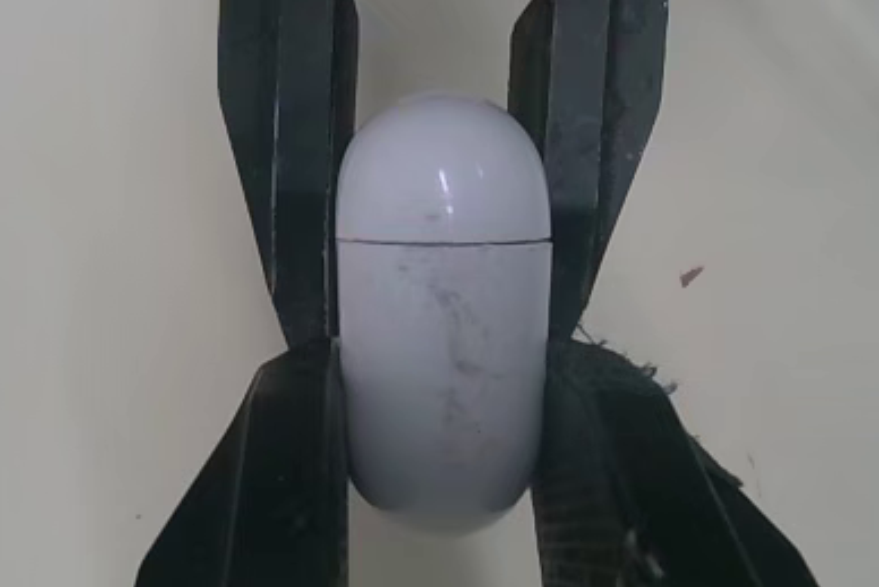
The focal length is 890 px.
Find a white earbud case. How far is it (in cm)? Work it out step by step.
Location: (442, 334)
Opposite edges: (445, 96), (445, 529)
Size in the image = 529 − 96 = 433 px
Physical size ≈ 4.2 cm
Depth = focal length × physical size ÷ size in the image = 890 × 4.2 ÷ 433 = 8.6 cm
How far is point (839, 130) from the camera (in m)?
0.227
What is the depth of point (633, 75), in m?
0.099
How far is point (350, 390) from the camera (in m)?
0.087
